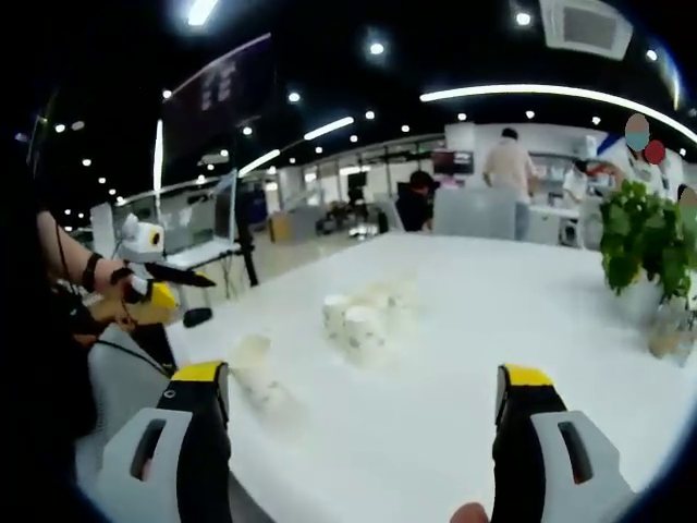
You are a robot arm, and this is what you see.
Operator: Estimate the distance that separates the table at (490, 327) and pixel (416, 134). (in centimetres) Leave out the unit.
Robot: 578.6
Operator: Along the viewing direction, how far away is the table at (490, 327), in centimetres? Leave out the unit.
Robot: 37.7
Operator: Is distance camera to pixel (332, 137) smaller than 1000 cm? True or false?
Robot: true
